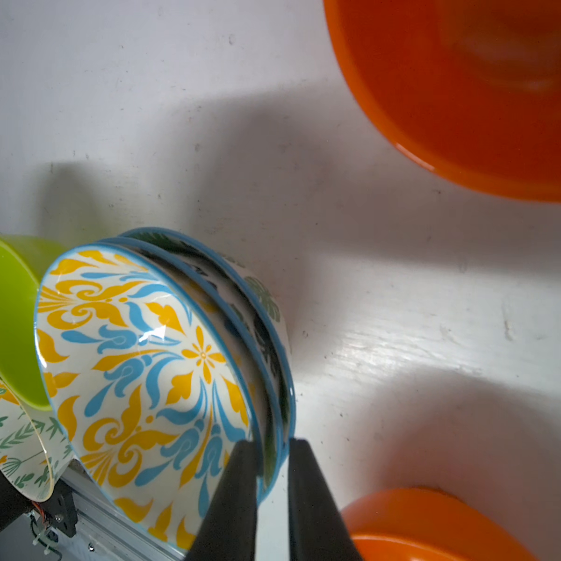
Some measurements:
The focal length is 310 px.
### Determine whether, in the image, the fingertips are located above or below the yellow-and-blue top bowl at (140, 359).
below

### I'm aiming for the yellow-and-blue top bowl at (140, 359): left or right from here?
left

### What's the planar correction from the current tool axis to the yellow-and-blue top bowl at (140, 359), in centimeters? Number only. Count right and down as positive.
-6.8, 2.0

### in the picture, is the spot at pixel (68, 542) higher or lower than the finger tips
lower

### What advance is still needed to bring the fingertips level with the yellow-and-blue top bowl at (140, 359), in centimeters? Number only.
6.5

